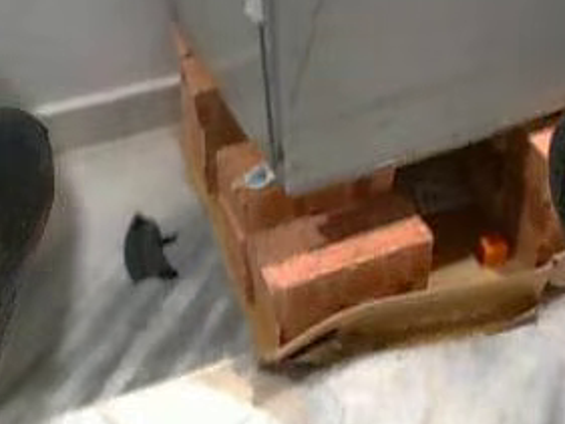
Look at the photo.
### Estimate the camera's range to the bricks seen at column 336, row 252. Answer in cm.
95

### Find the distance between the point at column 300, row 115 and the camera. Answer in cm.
83

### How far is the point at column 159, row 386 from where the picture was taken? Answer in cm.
99

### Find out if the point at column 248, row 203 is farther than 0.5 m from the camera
yes

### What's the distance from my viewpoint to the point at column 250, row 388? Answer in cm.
98

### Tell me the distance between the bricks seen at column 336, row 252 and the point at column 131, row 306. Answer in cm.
29

